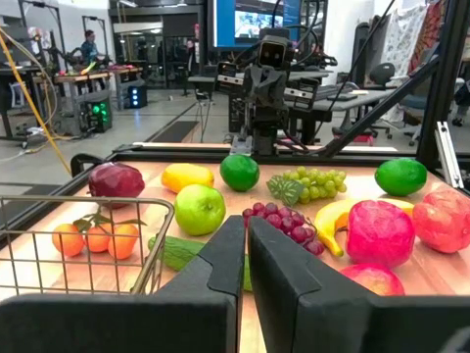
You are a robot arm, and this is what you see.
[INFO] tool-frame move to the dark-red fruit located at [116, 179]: 17.3 centimeters left, 12.1 centimeters down and 38.7 centimeters forward
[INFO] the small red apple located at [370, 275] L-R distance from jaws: 12.9 centimeters right
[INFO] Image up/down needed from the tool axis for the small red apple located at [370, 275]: down
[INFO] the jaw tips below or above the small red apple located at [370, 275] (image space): above
